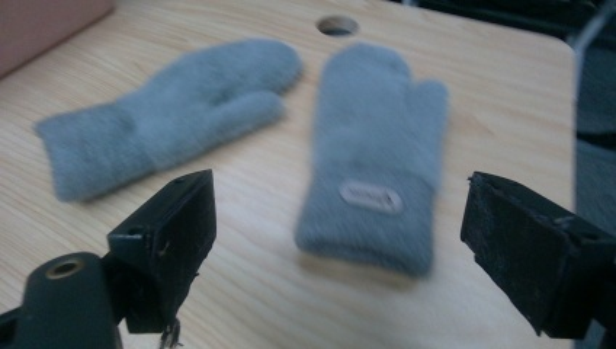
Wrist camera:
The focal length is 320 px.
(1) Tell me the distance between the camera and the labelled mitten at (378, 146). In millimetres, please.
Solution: Approximately 220 mm.
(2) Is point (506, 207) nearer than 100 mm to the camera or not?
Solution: Yep
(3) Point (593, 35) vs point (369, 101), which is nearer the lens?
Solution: Point (369, 101) sits closer.
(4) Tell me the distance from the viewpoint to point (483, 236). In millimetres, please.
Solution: It's 86 mm away.
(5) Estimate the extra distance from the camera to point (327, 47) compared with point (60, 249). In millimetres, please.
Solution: Looks like 140 mm.
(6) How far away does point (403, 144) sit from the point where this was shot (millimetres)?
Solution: Estimated at 223 mm.
